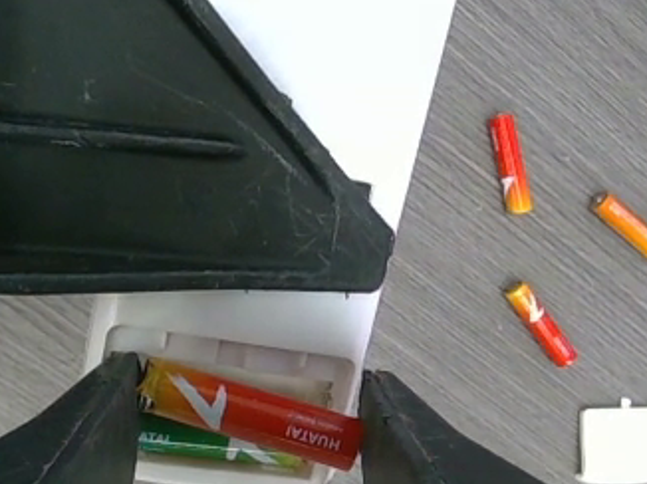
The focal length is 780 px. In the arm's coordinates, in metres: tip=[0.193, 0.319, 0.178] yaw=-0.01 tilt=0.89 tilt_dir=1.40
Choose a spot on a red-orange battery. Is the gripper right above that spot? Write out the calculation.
Red-orange battery: pixel (260, 419)
Spot straight below the gripper: (248, 382)
Error right in the picture ≈ 0.001 m
Error up in the picture ≈ -0.006 m
Picture right, in the arm's axes = (cos(yaw), sin(yaw)) = (cos(-0.01), sin(-0.01)) = (1.000, -0.010)
Picture up, in the arm's axes = (-sin(yaw), cos(yaw)) = (0.010, 1.000)
Move = error right × picture right + error up × picture up = 0.001 × (1.000, -0.010) + (-0.006) × (0.010, 1.000) = (0.001, -0.006) m
New position = tip + move = (0.193, 0.319) + (0.001, -0.006) = (0.194, 0.313) m
Length of the move = √(0.001² + (-0.006)²) = 0.006 m
Lined up (within 0.02 m)? 0.006 < 0.02, so yes
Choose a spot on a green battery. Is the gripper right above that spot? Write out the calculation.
Green battery: pixel (191, 447)
Spot straight below the gripper: (248, 382)
Error right in the picture ≈ -0.011 m
Error up in the picture ≈ -0.013 m
Picture right, in the arm's axes = (cos(yaw), sin(yaw)) = (cos(-0.01), sin(-0.01)) = (1.000, -0.010)
Picture up, in the arm's axes = (-sin(yaw), cos(yaw)) = (0.010, 1.000)
Move = error right × picture right + error up × picture up = -0.011 × (1.000, -0.010) + (-0.013) × (0.010, 1.000) = (-0.011, -0.013) m
New position = tip + move = (0.193, 0.319) + (-0.011, -0.013) = (0.182, 0.306) m
Length of the move = √((-0.011)² + (-0.013)²) = 0.017 m
Lined up (within 0.02 m)? 0.017 < 0.02, so yes
